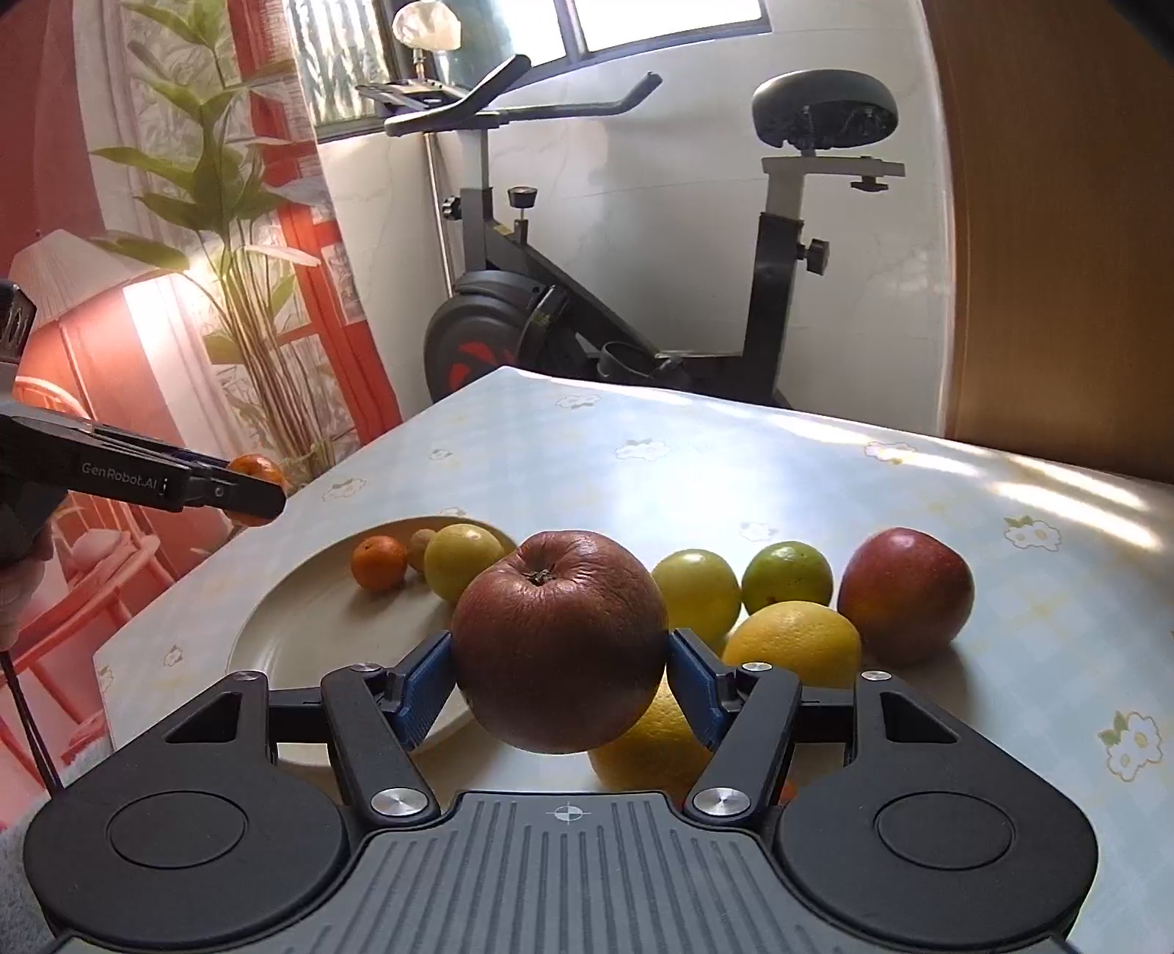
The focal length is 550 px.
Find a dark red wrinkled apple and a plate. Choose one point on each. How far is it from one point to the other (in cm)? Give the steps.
Dark red wrinkled apple: at (559, 649), depth: about 11.5 cm
Plate: at (293, 638), depth: about 32.2 cm
Offset in the image plane: about 18.5 cm
Depth offset = 32.2 - 11.5 = 20.7 cm
Straight-line distance = sqrt(offset in the image plane^2 + depth offset^2) = sqrt(18.5^2 + 20.7^2) = 27.8 cm
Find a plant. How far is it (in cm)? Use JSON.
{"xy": [219, 219], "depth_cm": 61.2}
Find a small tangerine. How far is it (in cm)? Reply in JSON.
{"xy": [378, 563], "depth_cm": 33.9}
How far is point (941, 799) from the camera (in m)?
0.049
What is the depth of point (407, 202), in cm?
121.5
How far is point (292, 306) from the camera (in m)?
0.760
